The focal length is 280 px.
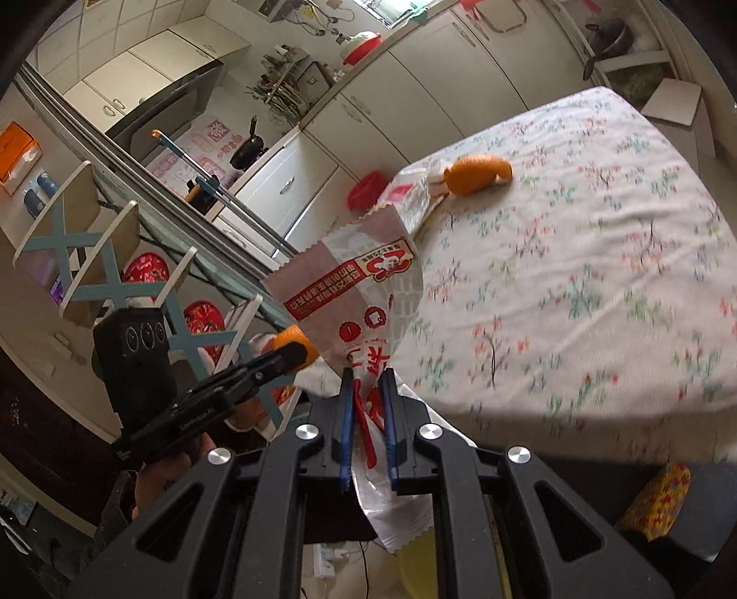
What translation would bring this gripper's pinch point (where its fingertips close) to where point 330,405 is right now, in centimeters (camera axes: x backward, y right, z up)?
(3.5, -1.5, 0.3)

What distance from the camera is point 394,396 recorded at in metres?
0.10

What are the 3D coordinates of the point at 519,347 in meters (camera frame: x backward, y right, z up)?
(-0.178, 0.107, -0.027)

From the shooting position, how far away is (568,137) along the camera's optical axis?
0.25m

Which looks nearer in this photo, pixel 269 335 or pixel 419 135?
pixel 269 335

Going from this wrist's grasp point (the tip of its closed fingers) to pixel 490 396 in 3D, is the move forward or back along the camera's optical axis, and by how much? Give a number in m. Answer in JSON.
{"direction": "forward", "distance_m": 0.043}

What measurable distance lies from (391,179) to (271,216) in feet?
2.46

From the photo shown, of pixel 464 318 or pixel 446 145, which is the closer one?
pixel 464 318

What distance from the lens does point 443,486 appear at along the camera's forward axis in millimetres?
56

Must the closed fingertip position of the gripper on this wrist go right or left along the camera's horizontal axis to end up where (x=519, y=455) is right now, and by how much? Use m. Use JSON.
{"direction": "right", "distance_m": 0.040}

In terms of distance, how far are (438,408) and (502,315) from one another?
88mm

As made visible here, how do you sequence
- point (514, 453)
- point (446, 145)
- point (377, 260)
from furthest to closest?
point (446, 145), point (377, 260), point (514, 453)

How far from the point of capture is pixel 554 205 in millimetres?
222

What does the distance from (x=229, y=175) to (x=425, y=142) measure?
1.31 meters

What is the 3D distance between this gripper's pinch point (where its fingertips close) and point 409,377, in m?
0.12

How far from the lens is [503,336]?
0.19 metres

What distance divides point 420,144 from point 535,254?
1.36 m

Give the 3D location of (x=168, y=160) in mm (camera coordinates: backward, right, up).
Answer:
(-1350, -1339, 996)

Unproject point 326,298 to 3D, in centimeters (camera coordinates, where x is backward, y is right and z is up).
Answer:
(-12.4, -1.8, 0.4)

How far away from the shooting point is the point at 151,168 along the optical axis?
128.5 cm

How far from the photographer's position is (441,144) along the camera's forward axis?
49.17 inches

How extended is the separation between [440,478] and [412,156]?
160.0 cm

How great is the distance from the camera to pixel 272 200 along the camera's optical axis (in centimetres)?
129.0

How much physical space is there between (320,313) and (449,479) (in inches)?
3.51

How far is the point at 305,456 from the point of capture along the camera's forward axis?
0.232ft

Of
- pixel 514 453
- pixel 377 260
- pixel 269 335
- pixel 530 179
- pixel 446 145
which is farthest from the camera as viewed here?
pixel 446 145

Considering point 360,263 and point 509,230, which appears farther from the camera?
point 509,230
